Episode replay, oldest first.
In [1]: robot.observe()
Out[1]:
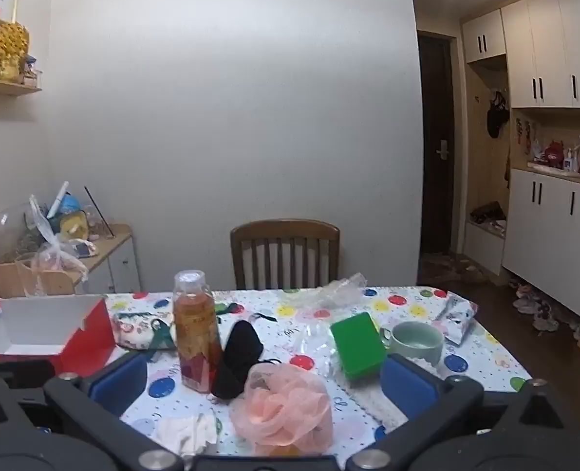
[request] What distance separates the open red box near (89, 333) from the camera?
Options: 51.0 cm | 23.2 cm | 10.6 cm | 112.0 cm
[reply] 51.0 cm
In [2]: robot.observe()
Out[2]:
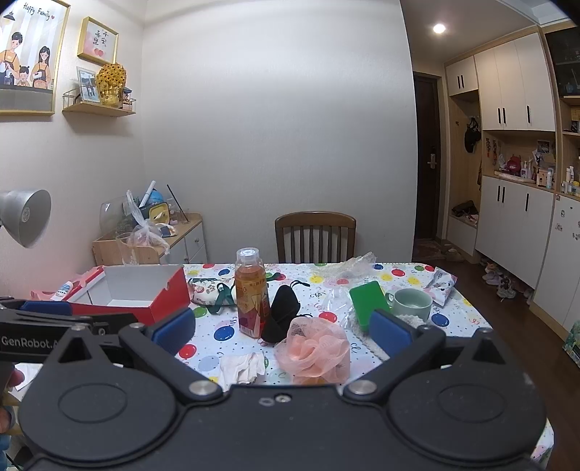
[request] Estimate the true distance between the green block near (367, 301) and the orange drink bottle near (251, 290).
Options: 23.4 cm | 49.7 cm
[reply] 23.4 cm
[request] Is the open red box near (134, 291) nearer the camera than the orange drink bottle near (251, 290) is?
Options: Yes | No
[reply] No
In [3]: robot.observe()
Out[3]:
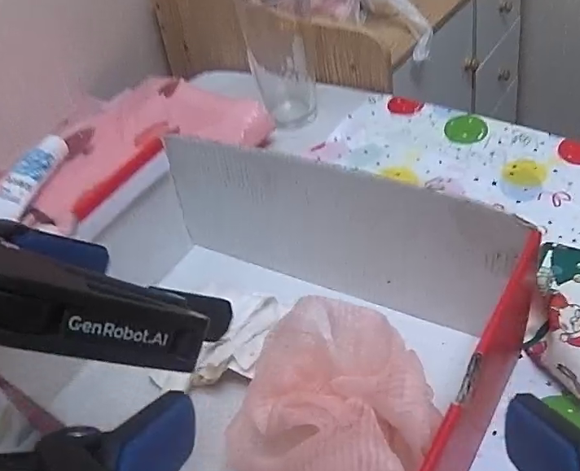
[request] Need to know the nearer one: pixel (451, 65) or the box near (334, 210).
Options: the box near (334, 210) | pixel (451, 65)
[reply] the box near (334, 210)
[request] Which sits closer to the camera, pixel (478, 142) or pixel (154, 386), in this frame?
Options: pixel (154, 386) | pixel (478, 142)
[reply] pixel (154, 386)
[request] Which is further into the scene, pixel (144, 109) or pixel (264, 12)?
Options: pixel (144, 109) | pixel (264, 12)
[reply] pixel (144, 109)
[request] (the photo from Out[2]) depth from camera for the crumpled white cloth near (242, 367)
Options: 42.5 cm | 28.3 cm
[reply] 42.5 cm
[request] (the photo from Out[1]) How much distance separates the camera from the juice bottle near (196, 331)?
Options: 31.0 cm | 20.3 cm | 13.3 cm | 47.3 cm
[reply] 47.3 cm
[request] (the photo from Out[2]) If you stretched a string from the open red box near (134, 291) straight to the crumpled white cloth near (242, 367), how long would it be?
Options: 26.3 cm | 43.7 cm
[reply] 43.7 cm
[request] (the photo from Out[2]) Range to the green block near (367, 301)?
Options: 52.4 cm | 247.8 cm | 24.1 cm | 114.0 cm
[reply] 52.4 cm
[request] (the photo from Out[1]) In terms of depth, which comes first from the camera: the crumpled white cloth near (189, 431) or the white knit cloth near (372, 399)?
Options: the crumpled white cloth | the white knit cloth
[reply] the crumpled white cloth
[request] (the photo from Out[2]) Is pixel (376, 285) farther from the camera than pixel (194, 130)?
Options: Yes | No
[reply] No
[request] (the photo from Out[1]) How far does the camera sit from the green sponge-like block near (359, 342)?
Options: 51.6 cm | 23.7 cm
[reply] 51.6 cm
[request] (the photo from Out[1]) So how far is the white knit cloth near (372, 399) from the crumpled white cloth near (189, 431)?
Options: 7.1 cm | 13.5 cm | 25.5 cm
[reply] 25.5 cm
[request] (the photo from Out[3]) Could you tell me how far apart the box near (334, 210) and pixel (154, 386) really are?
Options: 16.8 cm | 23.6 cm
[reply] 16.8 cm
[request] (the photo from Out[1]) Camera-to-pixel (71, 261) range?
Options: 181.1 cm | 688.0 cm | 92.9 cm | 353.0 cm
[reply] 92.9 cm
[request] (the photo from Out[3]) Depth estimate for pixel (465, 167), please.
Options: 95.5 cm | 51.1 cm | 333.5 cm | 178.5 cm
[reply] 51.1 cm
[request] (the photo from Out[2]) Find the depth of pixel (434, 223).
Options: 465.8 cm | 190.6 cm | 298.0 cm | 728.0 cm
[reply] 298.0 cm
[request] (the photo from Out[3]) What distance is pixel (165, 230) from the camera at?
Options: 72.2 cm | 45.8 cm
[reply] 45.8 cm
